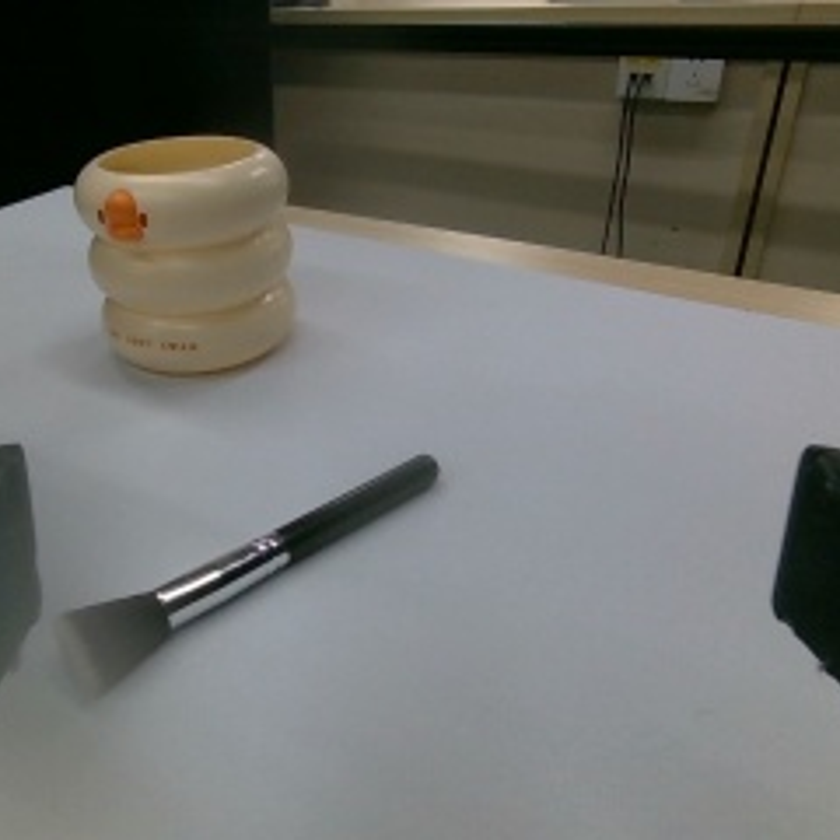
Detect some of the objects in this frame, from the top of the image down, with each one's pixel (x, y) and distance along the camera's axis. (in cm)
1. white power outlet: [656, 78]; 131.3 cm
2. cream ribbed cup: [190, 246]; 34.3 cm
3. makeup brush: [103, 642]; 22.5 cm

